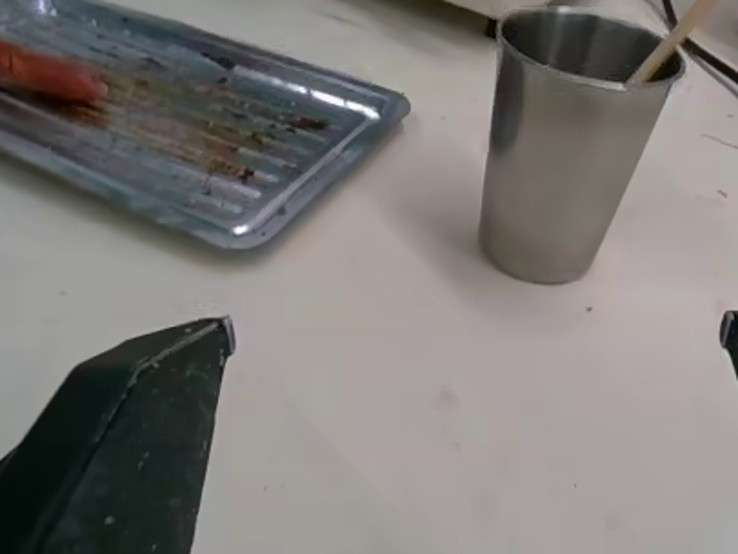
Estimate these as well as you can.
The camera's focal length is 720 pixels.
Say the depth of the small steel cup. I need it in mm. 236
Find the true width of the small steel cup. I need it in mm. 52
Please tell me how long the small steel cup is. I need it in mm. 99
